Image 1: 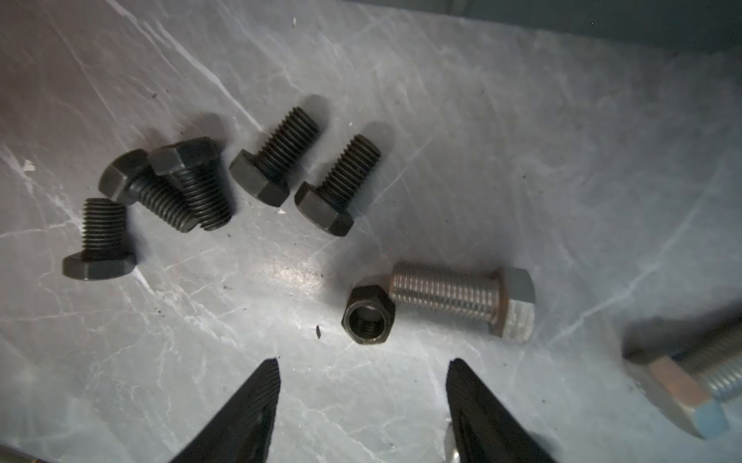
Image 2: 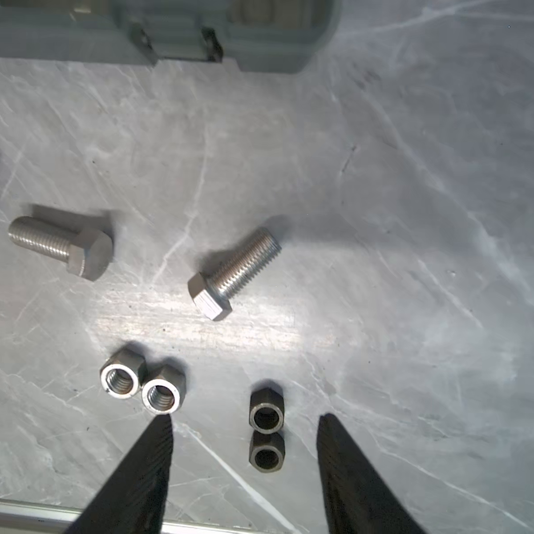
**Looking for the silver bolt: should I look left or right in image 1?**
right

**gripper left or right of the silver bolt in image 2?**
right

